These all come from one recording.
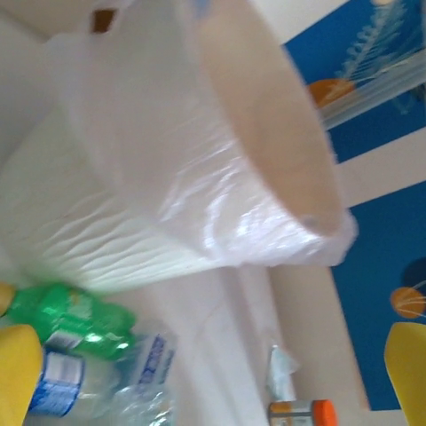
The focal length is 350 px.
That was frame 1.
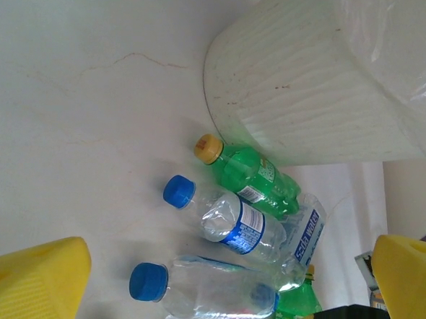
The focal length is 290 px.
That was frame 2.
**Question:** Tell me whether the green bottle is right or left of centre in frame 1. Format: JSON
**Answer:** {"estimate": "left"}

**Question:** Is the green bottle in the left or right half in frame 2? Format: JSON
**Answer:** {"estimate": "right"}

